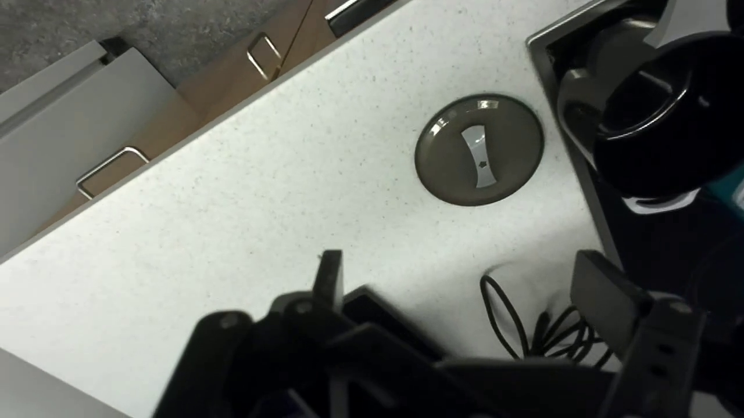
the lid at x=505, y=154 observed depth = 37.3 cm
the lid at x=505, y=154 measured width = 11.2 cm
